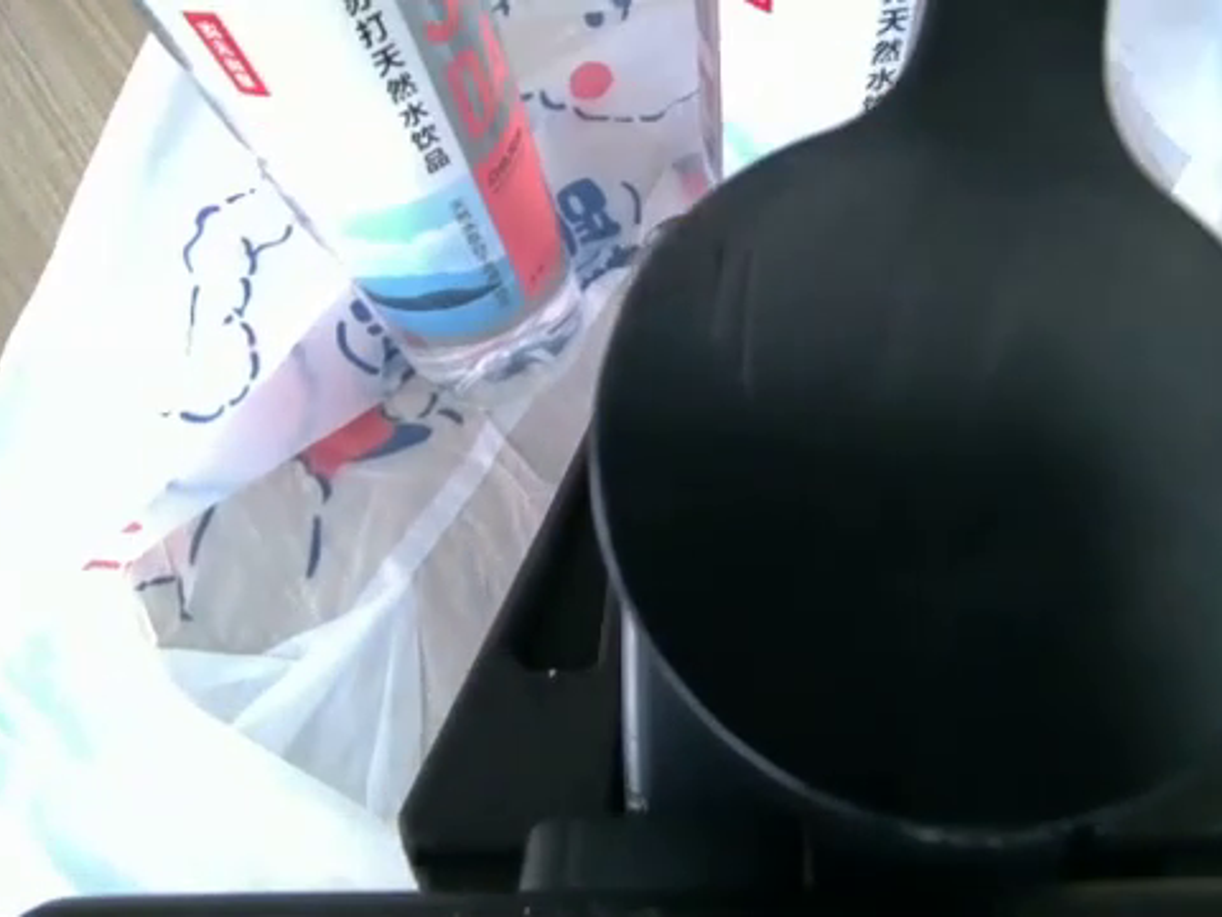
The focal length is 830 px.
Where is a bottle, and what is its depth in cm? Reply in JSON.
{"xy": [360, 87], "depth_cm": 14.6}
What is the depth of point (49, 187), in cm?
28.7
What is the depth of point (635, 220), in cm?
28.1
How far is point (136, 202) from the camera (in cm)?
17.9
